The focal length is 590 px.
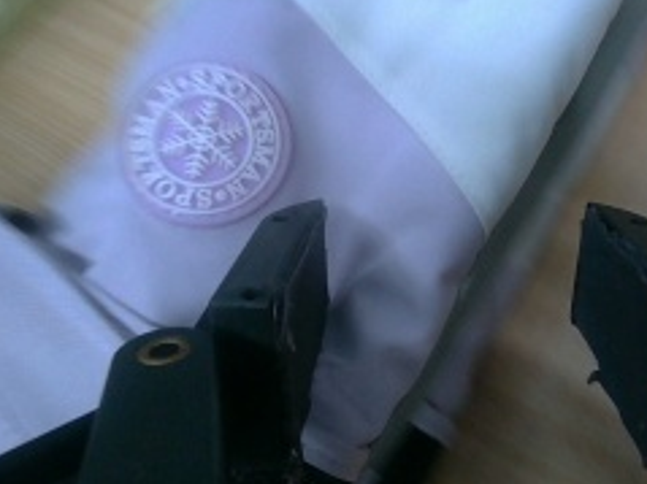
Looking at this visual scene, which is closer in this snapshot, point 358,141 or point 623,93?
point 358,141

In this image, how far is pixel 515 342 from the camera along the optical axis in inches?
5.60

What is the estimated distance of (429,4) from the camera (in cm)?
11.4

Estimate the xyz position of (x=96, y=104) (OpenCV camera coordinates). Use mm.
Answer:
(-89, -55, 242)

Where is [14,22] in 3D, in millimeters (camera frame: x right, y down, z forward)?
(-138, -99, 280)

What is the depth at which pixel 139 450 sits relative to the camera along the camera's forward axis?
0.182 feet

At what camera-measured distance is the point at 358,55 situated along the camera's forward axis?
13.1 centimetres

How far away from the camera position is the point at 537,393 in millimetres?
135

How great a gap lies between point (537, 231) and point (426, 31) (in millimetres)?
65

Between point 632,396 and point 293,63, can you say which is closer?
point 632,396

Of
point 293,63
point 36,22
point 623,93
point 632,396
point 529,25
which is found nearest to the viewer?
point 632,396

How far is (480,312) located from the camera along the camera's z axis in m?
0.144

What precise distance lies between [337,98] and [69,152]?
0.143 m

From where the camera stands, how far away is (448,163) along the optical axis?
12.1cm

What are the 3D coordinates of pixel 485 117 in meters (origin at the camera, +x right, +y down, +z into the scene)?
(0.031, -0.024, 0.109)

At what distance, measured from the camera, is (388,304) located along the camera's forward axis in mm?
99

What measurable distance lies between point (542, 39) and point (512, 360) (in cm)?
7.6

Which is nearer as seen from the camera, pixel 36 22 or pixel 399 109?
pixel 399 109

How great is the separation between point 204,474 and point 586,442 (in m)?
0.105

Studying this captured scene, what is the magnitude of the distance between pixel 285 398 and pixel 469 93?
7.1 cm

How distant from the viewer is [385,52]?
0.123 m

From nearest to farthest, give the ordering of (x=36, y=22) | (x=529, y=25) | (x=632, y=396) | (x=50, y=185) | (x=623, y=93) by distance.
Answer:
(x=632, y=396) → (x=529, y=25) → (x=623, y=93) → (x=50, y=185) → (x=36, y=22)

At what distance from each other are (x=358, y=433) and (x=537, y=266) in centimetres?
7.8
